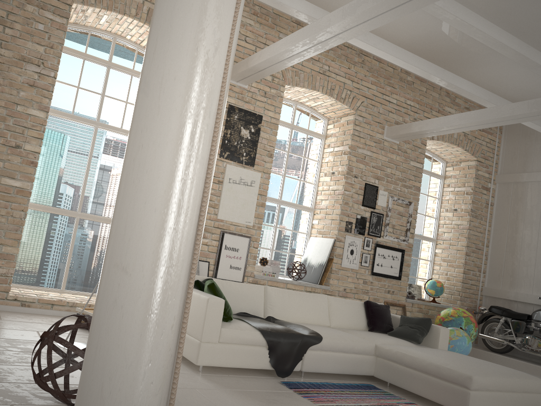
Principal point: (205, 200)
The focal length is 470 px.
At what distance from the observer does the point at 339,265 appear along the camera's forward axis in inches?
297

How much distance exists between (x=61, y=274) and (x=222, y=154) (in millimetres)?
2733

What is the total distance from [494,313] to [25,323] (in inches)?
312

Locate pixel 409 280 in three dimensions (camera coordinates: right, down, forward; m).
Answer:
(4.01, 1.57, 9.26)

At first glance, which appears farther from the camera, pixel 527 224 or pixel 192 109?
pixel 527 224

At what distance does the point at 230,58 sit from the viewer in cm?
123

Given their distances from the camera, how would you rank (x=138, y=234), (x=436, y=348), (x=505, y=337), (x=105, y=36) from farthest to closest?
(x=505, y=337) → (x=105, y=36) → (x=436, y=348) → (x=138, y=234)

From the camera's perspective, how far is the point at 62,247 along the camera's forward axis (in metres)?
6.30

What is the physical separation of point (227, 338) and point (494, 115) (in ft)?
16.1

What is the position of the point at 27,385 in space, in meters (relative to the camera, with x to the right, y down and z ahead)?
(-1.17, 1.21, 3.09)

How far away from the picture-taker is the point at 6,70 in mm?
5380

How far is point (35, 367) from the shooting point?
11.4 feet

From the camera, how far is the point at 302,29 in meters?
5.19

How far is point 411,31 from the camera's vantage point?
7.00 metres

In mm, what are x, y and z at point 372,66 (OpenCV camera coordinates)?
(2816, -2260, 7936)

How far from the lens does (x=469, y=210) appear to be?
905 cm

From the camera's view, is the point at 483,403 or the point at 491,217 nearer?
the point at 483,403

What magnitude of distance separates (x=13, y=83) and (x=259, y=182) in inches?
137

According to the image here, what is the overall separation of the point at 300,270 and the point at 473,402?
3.32 m

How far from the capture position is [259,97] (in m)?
6.91

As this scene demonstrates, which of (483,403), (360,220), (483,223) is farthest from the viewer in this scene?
(483,223)

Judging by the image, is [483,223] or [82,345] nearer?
[82,345]

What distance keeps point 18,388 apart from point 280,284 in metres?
4.64
